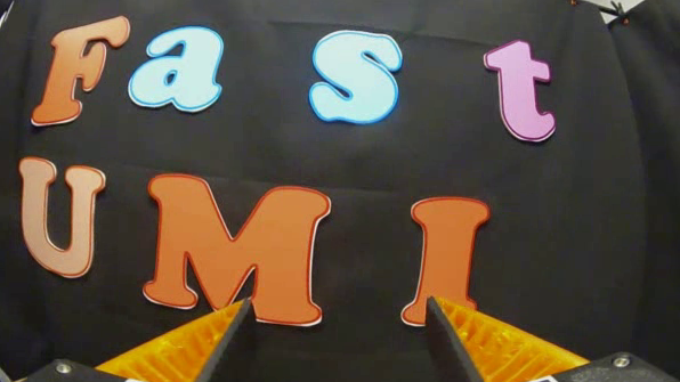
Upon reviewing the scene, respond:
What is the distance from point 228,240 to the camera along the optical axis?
2.230ft

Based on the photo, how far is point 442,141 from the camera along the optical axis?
2.387ft

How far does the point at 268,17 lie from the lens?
2.479ft

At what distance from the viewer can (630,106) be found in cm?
74.7

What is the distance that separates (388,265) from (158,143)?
0.549m

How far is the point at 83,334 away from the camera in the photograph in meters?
0.669

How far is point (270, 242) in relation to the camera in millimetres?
683

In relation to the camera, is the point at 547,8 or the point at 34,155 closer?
the point at 34,155

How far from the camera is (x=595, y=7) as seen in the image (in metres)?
0.820

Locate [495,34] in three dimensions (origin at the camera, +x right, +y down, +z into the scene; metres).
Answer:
(0.401, -0.436, 0.789)

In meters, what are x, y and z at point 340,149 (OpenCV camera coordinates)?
(0.001, -0.091, 0.713)

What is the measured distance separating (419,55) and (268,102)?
360 millimetres

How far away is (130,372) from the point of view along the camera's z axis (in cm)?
9.0

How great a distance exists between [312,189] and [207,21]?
0.530 m

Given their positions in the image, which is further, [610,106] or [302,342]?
[610,106]

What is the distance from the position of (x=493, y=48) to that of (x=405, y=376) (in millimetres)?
871

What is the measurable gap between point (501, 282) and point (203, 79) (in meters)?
0.798

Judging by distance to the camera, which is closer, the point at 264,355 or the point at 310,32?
the point at 264,355

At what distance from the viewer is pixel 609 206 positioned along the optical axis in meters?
0.712

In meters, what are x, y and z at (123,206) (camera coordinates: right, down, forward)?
(-0.461, 0.055, 0.690)

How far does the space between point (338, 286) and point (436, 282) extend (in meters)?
0.189
